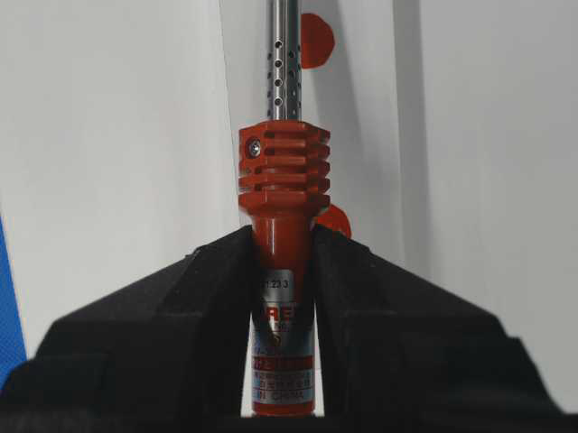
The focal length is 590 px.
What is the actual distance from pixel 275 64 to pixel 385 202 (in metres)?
0.064

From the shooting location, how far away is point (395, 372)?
71 millimetres

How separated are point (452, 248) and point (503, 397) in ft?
0.496

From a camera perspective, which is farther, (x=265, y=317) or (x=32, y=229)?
(x=32, y=229)

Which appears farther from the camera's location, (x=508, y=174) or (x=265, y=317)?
(x=508, y=174)

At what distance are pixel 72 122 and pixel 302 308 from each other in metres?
0.115

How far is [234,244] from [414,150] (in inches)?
3.95

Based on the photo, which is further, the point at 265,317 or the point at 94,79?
the point at 94,79

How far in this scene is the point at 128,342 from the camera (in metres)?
0.074

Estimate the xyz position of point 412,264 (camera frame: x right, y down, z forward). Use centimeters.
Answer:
(4.6, 1.4, 21.3)

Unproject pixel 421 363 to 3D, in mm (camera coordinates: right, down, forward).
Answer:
(17, 17, 72)

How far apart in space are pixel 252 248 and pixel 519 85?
119 millimetres

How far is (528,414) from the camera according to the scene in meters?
0.064

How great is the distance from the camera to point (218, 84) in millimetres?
203

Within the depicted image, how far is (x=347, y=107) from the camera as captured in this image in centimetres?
18.9

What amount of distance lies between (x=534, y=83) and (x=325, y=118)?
0.254ft

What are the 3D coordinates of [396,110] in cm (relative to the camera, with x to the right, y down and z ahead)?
(3.7, -3.8, 19.6)

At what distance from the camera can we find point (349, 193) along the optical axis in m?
0.192

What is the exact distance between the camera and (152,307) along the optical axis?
87mm

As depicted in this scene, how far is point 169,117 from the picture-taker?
0.206 meters

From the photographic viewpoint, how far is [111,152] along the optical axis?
0.685 ft
